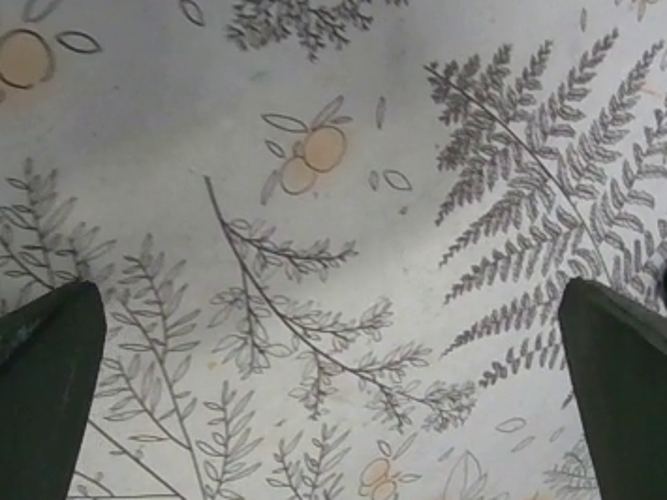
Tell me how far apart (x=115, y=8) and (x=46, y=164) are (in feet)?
0.095

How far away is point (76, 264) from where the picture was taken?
0.488 ft

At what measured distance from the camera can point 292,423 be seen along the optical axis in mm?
201

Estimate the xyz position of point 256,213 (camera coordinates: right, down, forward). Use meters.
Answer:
(-0.015, -0.008, 0.163)

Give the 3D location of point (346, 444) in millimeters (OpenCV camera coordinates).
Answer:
(3, 51, 216)

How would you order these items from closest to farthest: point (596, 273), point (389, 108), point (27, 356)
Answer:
point (27, 356)
point (389, 108)
point (596, 273)

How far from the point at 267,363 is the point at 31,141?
0.077m

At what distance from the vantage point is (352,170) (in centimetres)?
17.0

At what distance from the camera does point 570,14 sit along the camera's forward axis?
17.8 centimetres

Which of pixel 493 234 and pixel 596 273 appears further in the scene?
pixel 596 273

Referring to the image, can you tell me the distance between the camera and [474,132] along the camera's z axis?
0.598 feet

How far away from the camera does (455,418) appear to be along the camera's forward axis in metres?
0.235

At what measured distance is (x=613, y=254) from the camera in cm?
23.5

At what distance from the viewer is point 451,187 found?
0.614 ft

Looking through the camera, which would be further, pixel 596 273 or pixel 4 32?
pixel 596 273

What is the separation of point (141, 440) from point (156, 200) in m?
0.059

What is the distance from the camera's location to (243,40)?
14.2 centimetres

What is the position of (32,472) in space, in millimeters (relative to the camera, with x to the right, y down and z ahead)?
(-43, 32, 118)

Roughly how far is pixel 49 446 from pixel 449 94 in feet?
0.342

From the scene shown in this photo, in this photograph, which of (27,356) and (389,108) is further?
(389,108)

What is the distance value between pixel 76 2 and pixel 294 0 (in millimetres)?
38

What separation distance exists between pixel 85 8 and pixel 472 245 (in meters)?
0.111

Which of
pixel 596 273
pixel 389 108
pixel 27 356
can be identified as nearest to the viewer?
pixel 27 356
